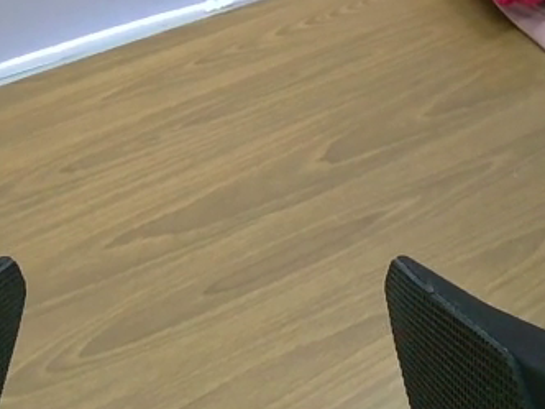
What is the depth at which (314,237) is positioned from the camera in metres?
0.493

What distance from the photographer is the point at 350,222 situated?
19.72 inches

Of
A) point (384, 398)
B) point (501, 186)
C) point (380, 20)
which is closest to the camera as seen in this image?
point (384, 398)

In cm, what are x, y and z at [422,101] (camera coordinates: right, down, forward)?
(13.5, -9.4, 59.0)

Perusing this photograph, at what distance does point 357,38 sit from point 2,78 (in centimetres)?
35.6

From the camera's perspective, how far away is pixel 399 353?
14.5cm

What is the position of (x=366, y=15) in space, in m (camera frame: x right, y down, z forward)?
(0.098, -0.197, 0.675)

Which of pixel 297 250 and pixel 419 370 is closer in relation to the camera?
pixel 419 370

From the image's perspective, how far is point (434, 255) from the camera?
0.483m

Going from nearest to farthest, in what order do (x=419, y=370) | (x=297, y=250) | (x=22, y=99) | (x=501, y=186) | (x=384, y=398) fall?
(x=419, y=370) → (x=384, y=398) → (x=297, y=250) → (x=501, y=186) → (x=22, y=99)

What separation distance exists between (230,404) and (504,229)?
9.70 inches

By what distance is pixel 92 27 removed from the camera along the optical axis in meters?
0.652

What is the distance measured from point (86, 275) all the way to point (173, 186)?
10.3 centimetres

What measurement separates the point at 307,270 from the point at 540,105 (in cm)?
27.7

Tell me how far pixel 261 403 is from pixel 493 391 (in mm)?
333

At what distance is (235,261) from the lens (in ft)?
1.567

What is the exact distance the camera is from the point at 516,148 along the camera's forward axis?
552 mm

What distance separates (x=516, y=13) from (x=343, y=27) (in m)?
0.169

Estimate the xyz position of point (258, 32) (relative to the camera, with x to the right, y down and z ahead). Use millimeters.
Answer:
(-15, -177, 658)

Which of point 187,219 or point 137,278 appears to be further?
point 187,219

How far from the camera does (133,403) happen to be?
40.8cm

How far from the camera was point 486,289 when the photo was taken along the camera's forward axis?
0.464 meters
